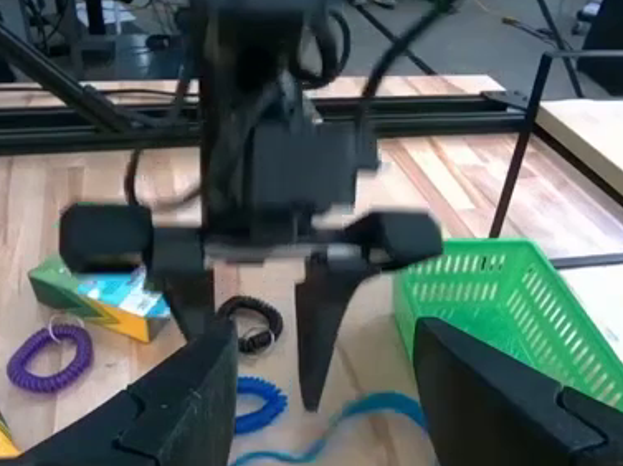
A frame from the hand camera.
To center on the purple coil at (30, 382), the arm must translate left.
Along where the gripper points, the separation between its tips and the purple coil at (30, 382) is 7 in.
